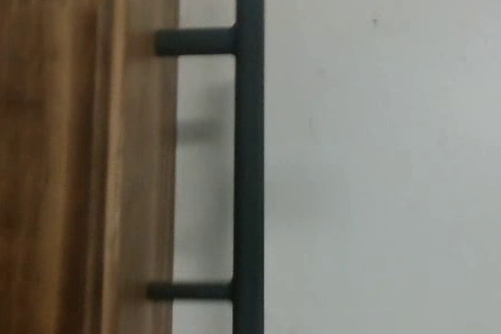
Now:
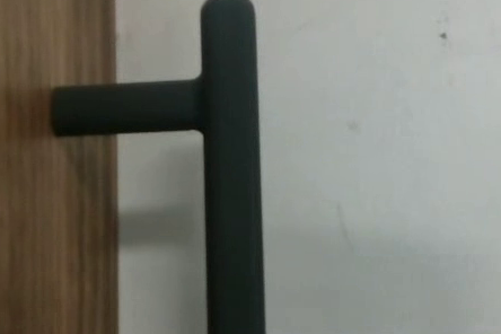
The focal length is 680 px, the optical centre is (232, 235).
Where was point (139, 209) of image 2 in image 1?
[190, 116]
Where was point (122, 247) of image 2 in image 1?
[179, 144]
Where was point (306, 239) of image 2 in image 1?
[292, 136]
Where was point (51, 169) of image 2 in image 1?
[154, 72]
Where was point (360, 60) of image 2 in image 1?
[327, 31]
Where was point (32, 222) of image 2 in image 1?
[147, 93]
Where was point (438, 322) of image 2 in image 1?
[368, 184]
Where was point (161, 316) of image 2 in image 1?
[203, 182]
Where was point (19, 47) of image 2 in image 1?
[145, 3]
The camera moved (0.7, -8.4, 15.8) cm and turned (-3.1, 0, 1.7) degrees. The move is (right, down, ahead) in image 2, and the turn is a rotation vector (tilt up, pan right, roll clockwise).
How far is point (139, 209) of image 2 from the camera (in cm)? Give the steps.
Match in image 1: (190, 116)
Lens distortion: small
With the camera's turn undone = (190, 116) rotated by (3.1, 0, -1.7) degrees = (185, 79)
Shift in y = 79 - 209 = -130 px
Pixels from centre = 79 - 235 = -156 px
Depth = (focal length * move down - pixels from centre * move ahead) / shift = (680 * (-8.4) - (-156) * 15.8) / (-130) = (-5712 - (-2464.8)) / (-130) = -3247.2 / (-130) = 25.0 cm
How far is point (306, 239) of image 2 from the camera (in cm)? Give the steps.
Match in image 1: (292, 136)
Lens distortion: small
With the camera's turn undone = (292, 136) rotated by (3.1, 0, -1.7) degrees = (289, 96)
Shift in y = 96 - 239 = -143 px
Pixels from centre = 96 - 235 = -139 px
Depth = (focal length * move down - pixels from centre * move ahead) / shift = (680 * (-8.4) - (-139) * 15.8) / (-143) = (-5712 - (-2196.2)) / (-143) = -3515.8 / (-143) = 24.6 cm
